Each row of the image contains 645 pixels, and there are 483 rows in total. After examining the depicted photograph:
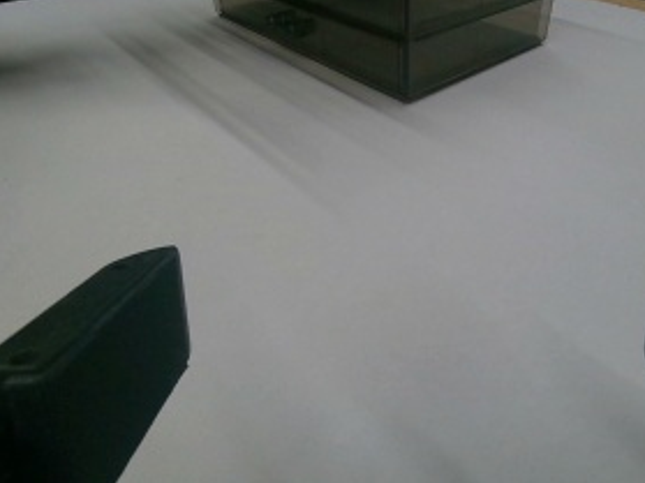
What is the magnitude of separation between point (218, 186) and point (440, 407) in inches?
5.76

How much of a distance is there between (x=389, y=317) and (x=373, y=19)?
18.3 cm

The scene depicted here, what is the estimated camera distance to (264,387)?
0.15m

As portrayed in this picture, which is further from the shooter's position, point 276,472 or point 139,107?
point 139,107

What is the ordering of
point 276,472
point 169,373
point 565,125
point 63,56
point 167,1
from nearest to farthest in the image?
1. point 169,373
2. point 276,472
3. point 565,125
4. point 63,56
5. point 167,1

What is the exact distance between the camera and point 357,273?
0.607ft

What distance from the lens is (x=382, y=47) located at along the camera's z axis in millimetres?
277

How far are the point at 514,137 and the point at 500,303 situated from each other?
0.12 m

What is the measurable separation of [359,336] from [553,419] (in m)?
0.06

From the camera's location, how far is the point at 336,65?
1.056 feet

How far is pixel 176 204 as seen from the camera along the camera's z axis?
0.23 m

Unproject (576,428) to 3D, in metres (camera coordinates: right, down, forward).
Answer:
(0.069, 0.051, 0.130)

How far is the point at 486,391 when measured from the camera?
14.2 centimetres

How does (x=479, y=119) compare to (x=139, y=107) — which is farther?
(x=139, y=107)

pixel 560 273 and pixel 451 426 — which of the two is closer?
pixel 451 426

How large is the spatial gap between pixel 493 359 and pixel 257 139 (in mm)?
170

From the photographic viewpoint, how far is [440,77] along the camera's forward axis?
0.29 m

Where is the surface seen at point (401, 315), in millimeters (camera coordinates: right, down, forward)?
(27, 25, 168)

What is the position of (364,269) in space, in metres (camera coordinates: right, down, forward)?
(0.016, 0.010, 0.187)

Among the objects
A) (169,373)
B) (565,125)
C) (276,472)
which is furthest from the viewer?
(565,125)

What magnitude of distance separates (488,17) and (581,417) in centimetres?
23.9

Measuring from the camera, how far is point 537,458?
126 mm

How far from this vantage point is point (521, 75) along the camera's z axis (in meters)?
0.30
